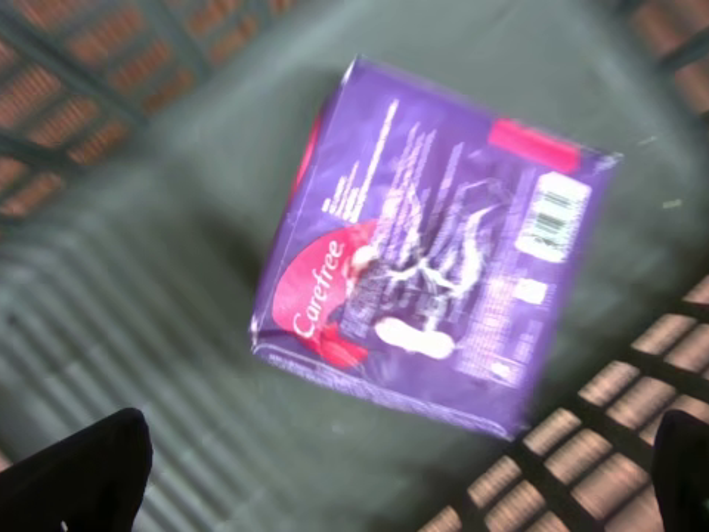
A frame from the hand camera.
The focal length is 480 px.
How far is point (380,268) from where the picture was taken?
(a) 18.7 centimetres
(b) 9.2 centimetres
a
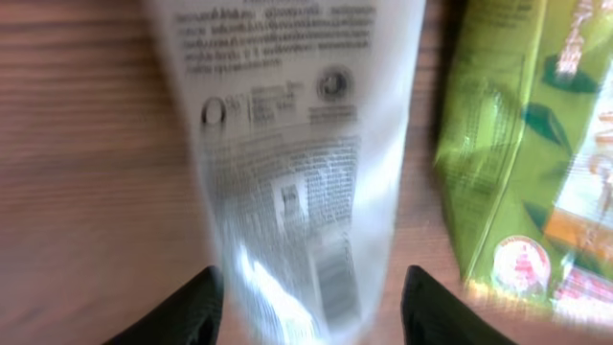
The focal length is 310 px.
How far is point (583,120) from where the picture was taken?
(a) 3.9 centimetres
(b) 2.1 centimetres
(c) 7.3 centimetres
c
